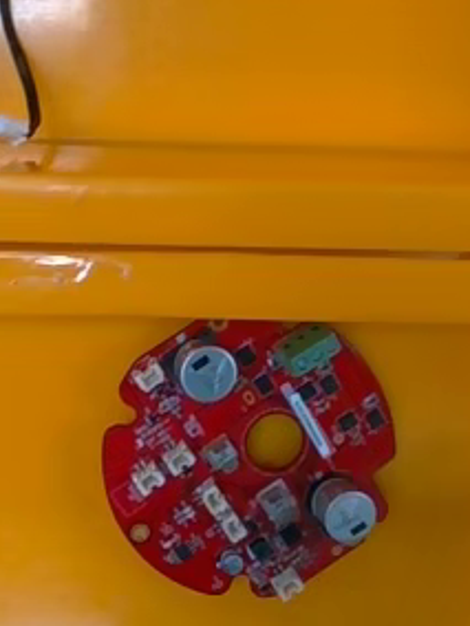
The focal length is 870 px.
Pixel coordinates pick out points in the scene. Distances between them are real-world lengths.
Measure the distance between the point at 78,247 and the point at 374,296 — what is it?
6.8 cm

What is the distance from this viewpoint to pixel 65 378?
26.3 centimetres

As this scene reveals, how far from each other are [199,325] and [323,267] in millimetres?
68

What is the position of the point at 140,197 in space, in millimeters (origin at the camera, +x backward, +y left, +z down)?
(-192, 21, -25)

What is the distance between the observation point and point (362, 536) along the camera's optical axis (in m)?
0.26

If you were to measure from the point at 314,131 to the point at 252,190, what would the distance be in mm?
69

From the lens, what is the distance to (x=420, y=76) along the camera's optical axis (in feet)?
0.83

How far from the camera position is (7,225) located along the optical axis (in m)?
0.19

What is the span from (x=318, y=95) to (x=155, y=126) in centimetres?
4.7

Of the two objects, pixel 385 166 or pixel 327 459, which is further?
pixel 327 459

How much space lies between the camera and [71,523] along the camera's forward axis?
27.5cm

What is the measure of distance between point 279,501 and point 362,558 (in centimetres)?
4.1

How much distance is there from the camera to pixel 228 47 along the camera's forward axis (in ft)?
0.81

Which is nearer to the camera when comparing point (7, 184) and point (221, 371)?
point (7, 184)

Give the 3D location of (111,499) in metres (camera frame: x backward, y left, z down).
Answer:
(-0.257, 0.037, 0.056)

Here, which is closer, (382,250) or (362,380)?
(382,250)

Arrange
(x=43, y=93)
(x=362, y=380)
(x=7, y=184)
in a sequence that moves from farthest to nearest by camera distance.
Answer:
1. (x=362, y=380)
2. (x=43, y=93)
3. (x=7, y=184)

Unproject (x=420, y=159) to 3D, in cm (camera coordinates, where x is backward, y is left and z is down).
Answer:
(-25.8, -5.4, -4.4)

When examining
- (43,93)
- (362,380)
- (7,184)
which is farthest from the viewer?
(362,380)

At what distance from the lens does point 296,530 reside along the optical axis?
271 mm

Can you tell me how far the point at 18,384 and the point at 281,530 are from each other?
0.306ft

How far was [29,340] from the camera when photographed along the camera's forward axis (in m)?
0.26

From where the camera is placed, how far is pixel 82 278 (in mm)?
195
